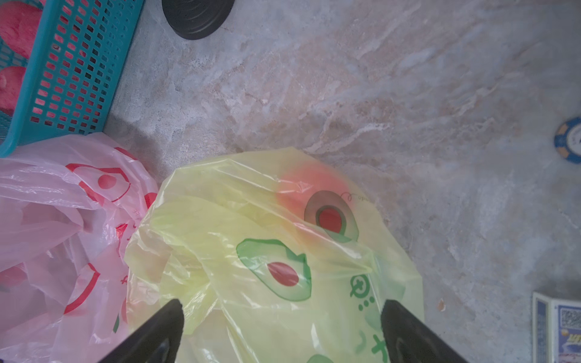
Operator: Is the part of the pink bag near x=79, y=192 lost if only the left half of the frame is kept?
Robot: no
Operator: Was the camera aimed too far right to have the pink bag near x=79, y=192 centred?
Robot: yes
